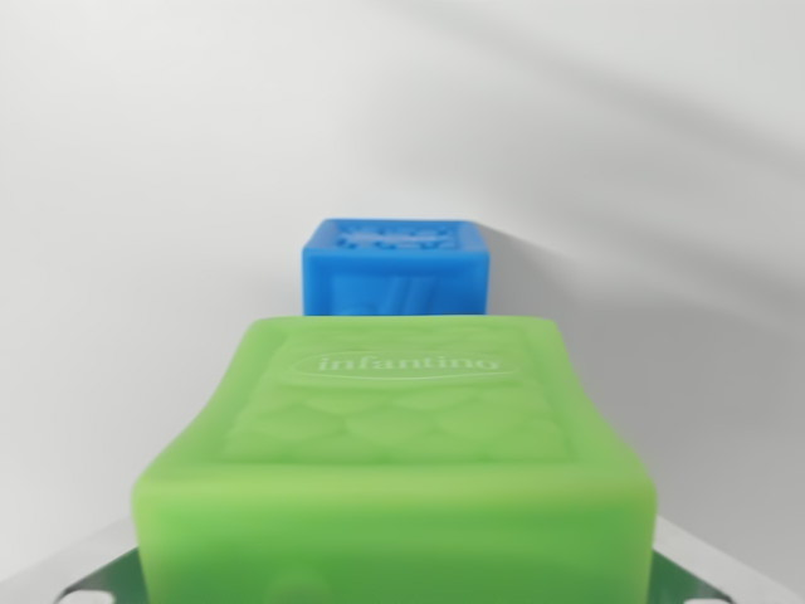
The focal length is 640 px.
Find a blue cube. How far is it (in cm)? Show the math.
Location: (367, 267)
Opposite edges: (303, 267), (488, 267)
Span in pixels = 488 - 303 = 185 px
True span: about 5.1 cm
Depth = focal length * true span / span in pixels = 640 * 5.1 / 185 = 17.6 cm
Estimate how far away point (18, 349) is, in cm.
23.6
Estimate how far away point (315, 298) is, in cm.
18.2
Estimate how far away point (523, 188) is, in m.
0.221
